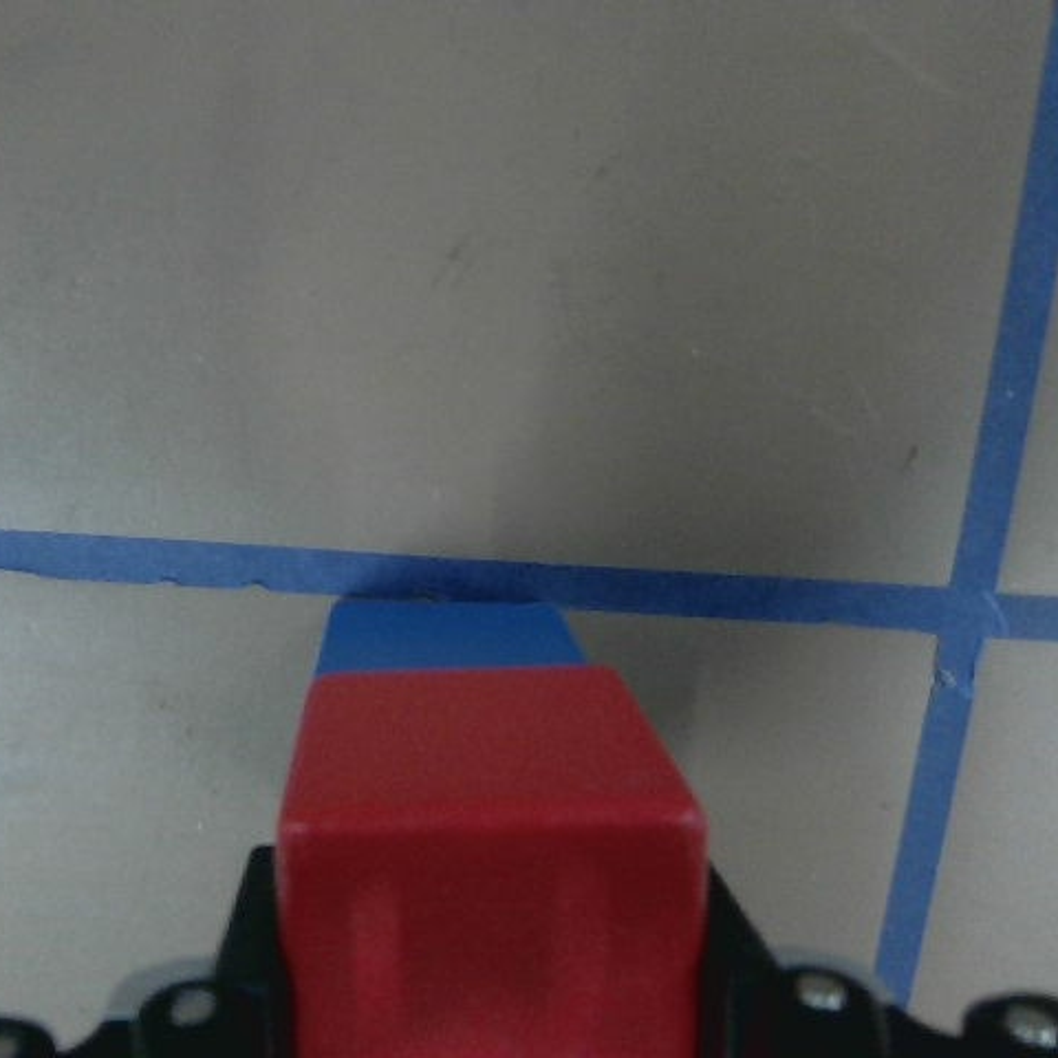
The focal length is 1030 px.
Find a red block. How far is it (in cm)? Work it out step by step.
Position in the image: (492, 847)
Endpoints: (276, 861), (706, 861)
Span in pixels = 706 - 276 = 430 px
True span: about 5.1 cm
Depth = focal length * true span / span in pixels = 1030 * 5.1 / 430 = 12.2 cm
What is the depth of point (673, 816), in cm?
12.0
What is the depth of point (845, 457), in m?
0.209
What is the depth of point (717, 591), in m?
0.216
